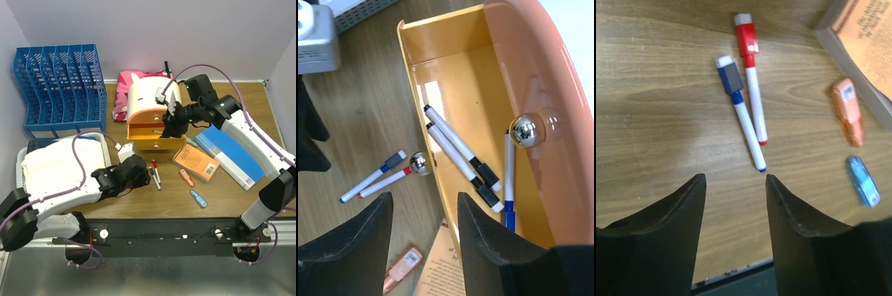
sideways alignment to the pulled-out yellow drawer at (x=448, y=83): Right: 20 mm.
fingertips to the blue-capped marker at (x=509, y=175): 153 mm.
